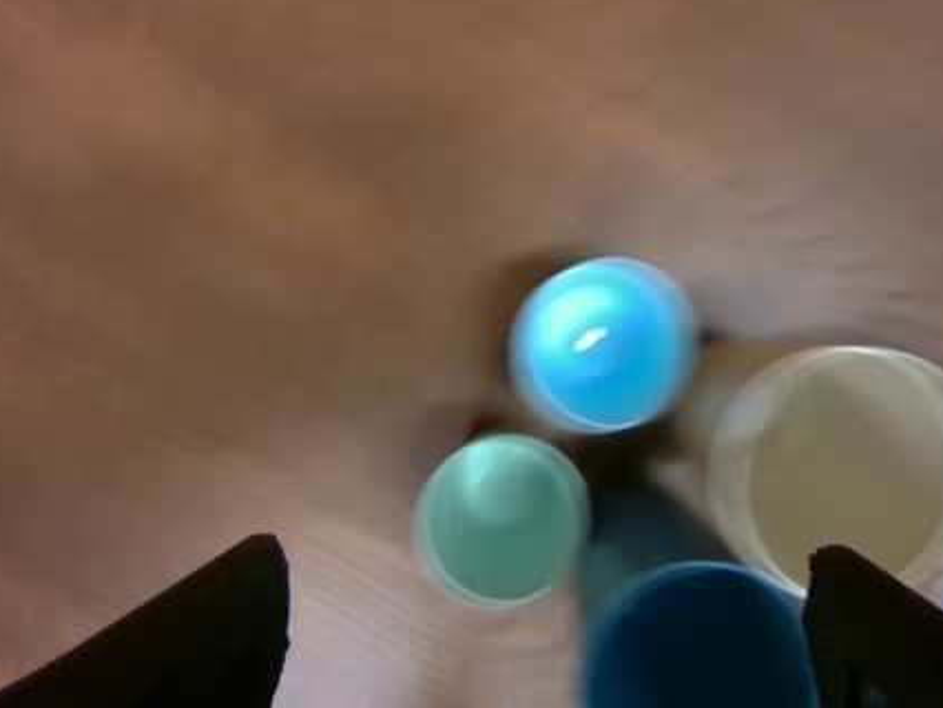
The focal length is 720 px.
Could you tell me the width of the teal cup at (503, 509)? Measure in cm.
7.8 centimetres
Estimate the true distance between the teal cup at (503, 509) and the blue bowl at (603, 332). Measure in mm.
98 millimetres
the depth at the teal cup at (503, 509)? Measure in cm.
34.7 centimetres
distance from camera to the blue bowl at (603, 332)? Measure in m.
0.350 metres
